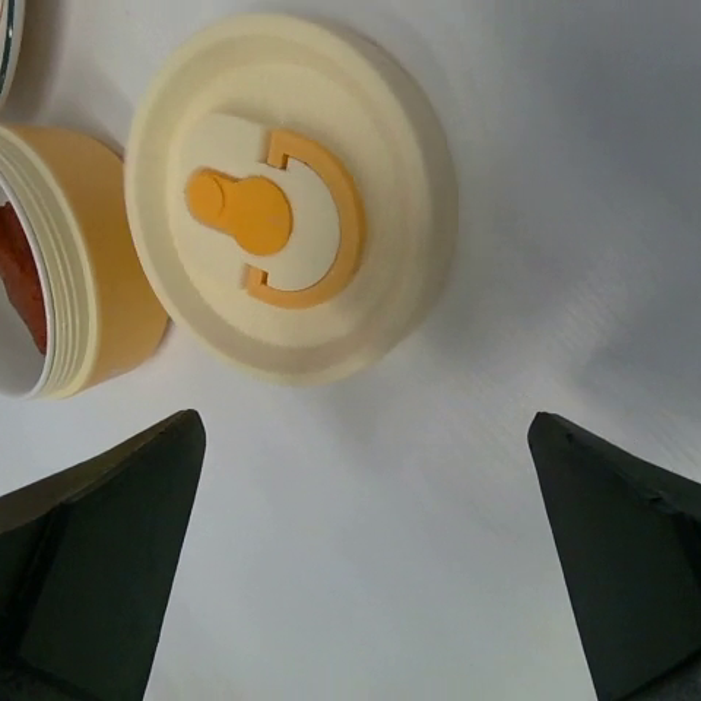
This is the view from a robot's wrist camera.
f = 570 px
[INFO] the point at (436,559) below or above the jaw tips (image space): Below
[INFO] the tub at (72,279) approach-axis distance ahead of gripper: 3 inches
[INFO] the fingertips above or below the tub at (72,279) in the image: Below
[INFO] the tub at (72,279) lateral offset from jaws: Left 4 inches
